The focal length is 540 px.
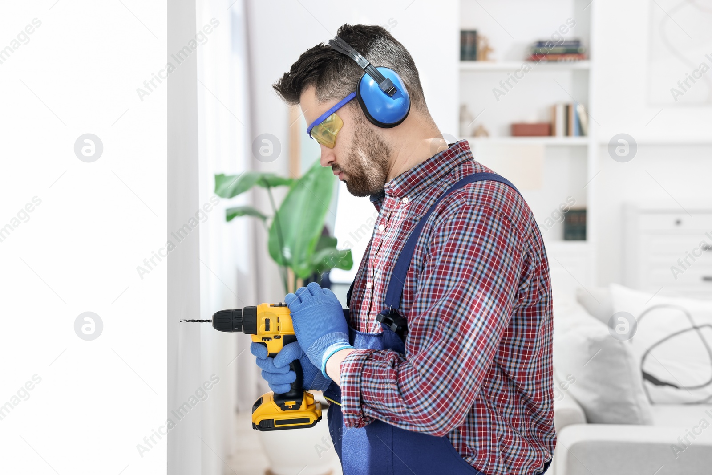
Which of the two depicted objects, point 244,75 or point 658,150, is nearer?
point 244,75

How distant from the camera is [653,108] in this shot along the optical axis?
4457 millimetres

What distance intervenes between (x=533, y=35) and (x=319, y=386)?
414 centimetres

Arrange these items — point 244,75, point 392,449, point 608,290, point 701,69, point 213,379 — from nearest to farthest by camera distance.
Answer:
1. point 392,449
2. point 213,379
3. point 608,290
4. point 244,75
5. point 701,69

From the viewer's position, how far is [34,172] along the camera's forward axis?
1000mm

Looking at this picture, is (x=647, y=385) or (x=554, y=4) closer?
(x=647, y=385)

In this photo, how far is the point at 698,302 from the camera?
8.44 ft

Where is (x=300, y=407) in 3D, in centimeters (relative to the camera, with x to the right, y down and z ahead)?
(-12, 37, 117)

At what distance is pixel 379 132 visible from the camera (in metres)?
1.05

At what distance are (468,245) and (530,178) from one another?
2.82 meters

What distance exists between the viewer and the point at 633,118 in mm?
4469

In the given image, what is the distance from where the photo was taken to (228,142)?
2.96 meters

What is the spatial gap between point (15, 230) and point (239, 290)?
2.25 metres

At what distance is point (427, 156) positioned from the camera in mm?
1048

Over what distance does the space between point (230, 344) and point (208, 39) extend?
1.55 metres

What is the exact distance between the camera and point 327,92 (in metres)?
1.06

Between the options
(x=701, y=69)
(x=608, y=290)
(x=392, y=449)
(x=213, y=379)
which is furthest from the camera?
(x=701, y=69)

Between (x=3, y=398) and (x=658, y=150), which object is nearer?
(x=3, y=398)

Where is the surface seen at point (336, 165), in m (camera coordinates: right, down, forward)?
(-0.04, -0.15, 1.11)

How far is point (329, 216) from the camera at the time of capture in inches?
149

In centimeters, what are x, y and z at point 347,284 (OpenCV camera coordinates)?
(-6, 34, 387)

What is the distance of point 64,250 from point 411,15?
346 centimetres

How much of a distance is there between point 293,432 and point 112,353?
1.62 m
